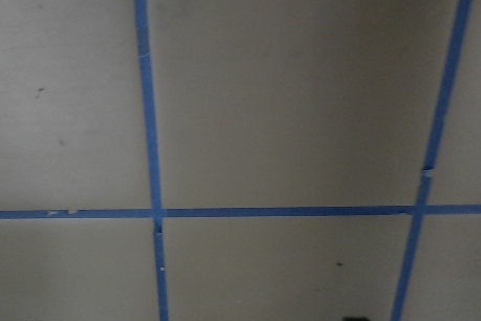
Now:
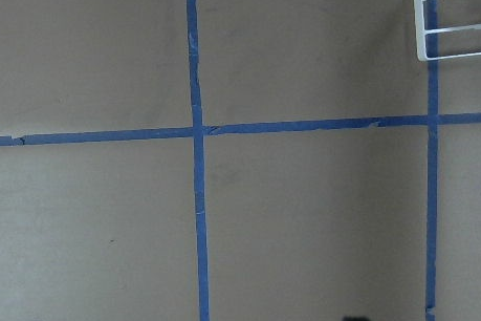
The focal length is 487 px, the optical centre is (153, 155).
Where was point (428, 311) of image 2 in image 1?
[424, 172]
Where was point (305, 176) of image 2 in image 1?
[282, 5]
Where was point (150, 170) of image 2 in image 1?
[77, 0]
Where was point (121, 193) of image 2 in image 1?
[44, 31]
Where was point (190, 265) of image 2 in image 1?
[136, 118]
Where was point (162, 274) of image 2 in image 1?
[104, 127]
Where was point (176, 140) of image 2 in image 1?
out of view
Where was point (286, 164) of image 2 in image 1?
out of view
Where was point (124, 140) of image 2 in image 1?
out of view
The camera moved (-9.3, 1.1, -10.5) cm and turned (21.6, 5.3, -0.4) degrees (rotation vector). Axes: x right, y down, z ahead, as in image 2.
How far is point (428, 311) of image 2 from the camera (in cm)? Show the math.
In image 1: (424, 172)
Lens distortion: small
With the camera's turn undone = (424, 172) rotated by (-21.6, -5.3, 0.4) degrees = (387, 364)
Parallax in y = 364 − 311 = 53 px
Pixels from centre = 364 − 155 = 209 px
Depth = (focal length × move down − pixels from centre × move ahead) ÷ parallax = (487 × 1.1 − 209 × (-10.5)) ÷ 53 = (535.7 − (-2194.5)) ÷ 53 = 2730.2 ÷ 53 = 51.5 cm
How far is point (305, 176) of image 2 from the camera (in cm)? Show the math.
In image 1: (282, 5)
Lens distortion: small
With the camera's turn undone = (282, 5) rotated by (-21.6, -5.3, 0.4) degrees = (230, 195)
Parallax in x = 230 − 305 = -75 px
Pixels from centre = 230 − 153 = 77 px
Depth = (focal length × move right − pixels from centre × move ahead) ÷ parallax = (487 × (-9.3) − 77 × (-10.5)) ÷ (-75) = (-4529.1 − (-808.5)) ÷ (-75) = -3720.6 ÷ (-75) = 49.6 cm
